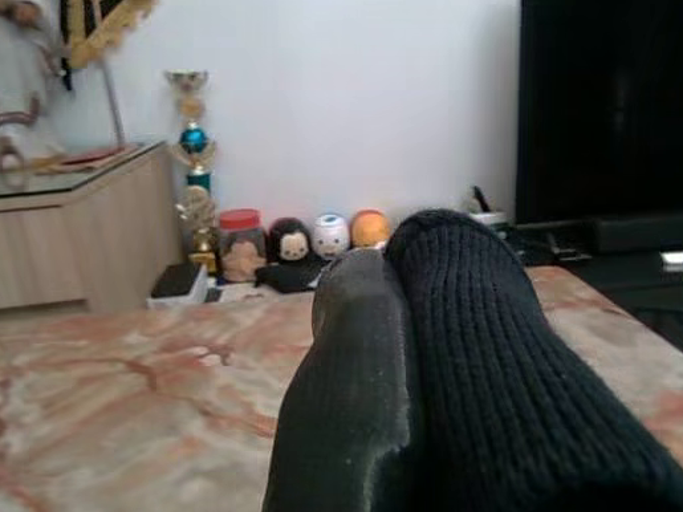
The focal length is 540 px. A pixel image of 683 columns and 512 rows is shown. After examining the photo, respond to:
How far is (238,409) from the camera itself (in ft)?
1.723

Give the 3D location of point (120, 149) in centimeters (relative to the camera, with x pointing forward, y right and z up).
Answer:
(113.2, -45.7, 22.2)

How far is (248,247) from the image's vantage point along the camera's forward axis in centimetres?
122.9

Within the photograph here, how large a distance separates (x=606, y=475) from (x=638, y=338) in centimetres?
59.3

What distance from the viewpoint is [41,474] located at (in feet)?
1.529

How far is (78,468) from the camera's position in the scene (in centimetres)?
46.9

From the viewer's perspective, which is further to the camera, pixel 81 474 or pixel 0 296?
pixel 0 296

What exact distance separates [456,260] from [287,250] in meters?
1.250

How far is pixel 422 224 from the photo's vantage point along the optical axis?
8.7 cm

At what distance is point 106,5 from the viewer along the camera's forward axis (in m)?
1.192

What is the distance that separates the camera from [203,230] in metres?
1.290

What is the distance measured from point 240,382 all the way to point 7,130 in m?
0.763

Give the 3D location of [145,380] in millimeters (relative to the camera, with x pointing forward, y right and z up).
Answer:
(595, -210, -133)

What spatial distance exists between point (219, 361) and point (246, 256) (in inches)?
25.09

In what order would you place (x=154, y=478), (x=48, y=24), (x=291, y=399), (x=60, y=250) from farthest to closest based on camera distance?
(x=48, y=24) → (x=60, y=250) → (x=154, y=478) → (x=291, y=399)

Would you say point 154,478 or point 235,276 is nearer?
point 154,478

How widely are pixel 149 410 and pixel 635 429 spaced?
53.8 centimetres

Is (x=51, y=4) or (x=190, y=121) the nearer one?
(x=51, y=4)

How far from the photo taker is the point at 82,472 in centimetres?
46.2

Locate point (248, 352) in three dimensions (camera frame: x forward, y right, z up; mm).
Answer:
(631, -106, -110)

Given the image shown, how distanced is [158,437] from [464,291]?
49.0 centimetres

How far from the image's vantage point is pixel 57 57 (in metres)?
1.119

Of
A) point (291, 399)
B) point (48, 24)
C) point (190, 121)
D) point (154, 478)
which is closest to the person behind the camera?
point (291, 399)
